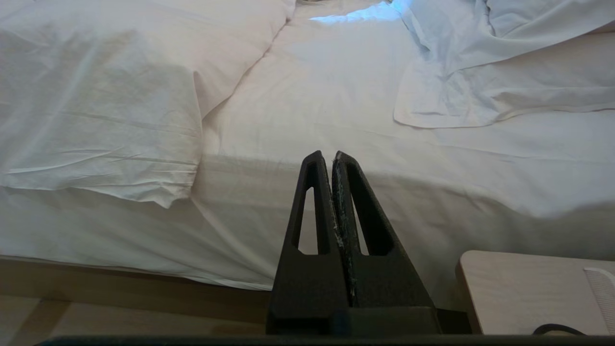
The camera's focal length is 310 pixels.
1. Let me check the distance from the bed near (144, 283) to the spot at (89, 154). In m, please. Roughly is fine.
about 0.44 meters
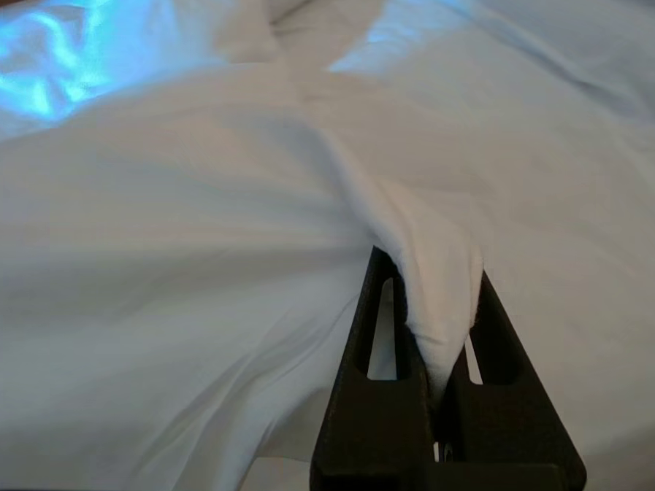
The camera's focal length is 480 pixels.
2. Let me check the distance from the spot at (561, 315) to the spot at (327, 83). In m, please. Roughly is fine.
about 0.54 meters
